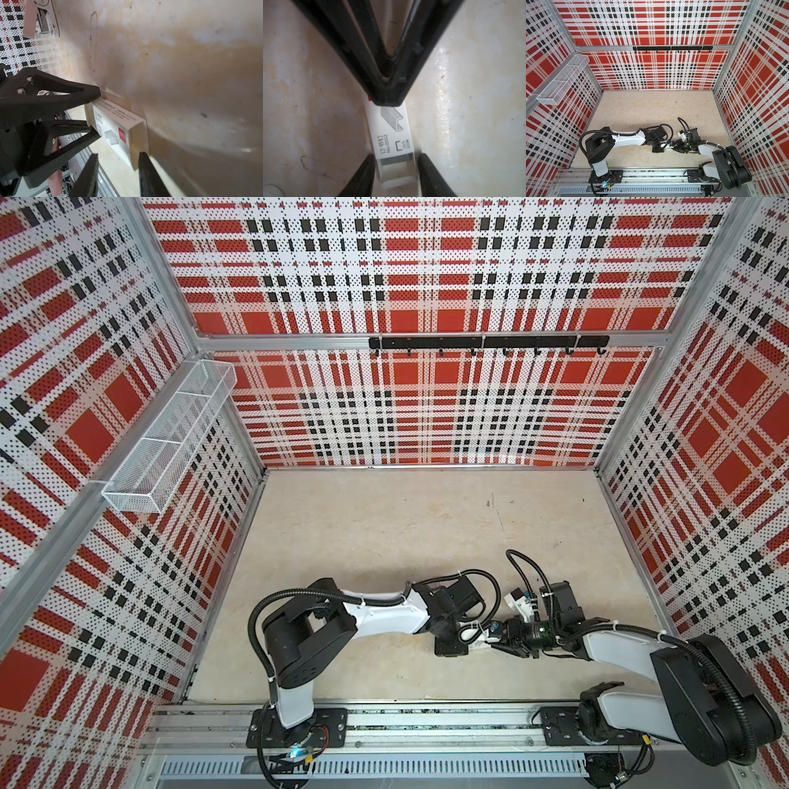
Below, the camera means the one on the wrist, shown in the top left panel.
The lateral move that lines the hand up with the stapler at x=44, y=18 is 109 millimetres left.
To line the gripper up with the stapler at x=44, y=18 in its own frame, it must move 70 millimetres up.
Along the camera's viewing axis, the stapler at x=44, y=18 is 222 millimetres out.
